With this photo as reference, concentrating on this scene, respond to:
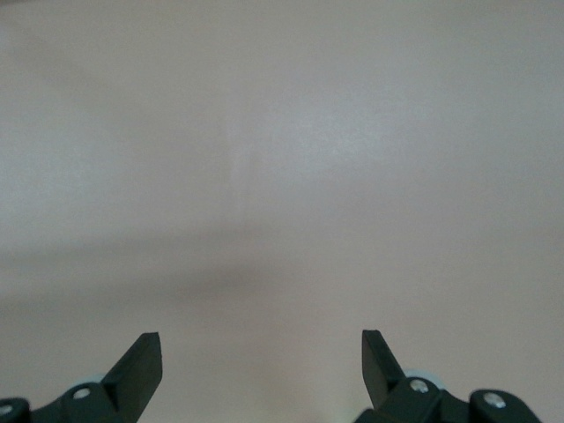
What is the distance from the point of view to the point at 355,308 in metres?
0.677

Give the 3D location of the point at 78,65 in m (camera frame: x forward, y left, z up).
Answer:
(0.617, 0.376, 0.269)

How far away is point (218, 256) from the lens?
66.2 cm

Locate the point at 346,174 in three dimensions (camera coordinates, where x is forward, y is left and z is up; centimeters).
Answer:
(64.4, -11.8, 7.3)

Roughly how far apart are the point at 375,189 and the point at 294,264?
0.212 meters

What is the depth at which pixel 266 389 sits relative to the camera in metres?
0.698

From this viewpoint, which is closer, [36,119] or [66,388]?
[36,119]

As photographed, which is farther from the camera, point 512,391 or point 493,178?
point 512,391

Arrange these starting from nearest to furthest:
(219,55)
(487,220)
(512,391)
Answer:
(219,55) → (487,220) → (512,391)

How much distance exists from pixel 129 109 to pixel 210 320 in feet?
1.416

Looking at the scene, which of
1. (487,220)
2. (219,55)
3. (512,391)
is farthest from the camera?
(512,391)

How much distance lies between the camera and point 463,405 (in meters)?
0.101

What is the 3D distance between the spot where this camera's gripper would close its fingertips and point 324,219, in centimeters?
50.1

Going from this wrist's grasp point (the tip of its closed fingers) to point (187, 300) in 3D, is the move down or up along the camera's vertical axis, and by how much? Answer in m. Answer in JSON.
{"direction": "down", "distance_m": 0.113}

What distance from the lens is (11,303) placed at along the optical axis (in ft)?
2.203

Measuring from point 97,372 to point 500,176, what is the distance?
2.912 feet

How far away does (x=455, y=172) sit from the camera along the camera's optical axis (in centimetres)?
64.4

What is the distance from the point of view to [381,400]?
0.122 meters

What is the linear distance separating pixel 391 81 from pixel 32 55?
65.7 centimetres

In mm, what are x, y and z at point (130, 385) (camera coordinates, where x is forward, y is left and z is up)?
(121, 55, -62)

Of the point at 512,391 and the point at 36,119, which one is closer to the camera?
the point at 36,119

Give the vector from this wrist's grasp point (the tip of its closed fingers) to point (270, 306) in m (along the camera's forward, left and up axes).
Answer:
(0.512, 0.015, -0.125)

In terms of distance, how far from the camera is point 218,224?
655 millimetres

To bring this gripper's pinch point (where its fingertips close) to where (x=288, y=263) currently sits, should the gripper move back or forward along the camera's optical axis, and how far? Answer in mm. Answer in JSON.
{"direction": "forward", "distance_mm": 501}

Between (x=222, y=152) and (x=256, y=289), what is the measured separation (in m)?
0.274

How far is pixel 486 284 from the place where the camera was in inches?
26.46

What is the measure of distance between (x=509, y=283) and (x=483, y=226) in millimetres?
130
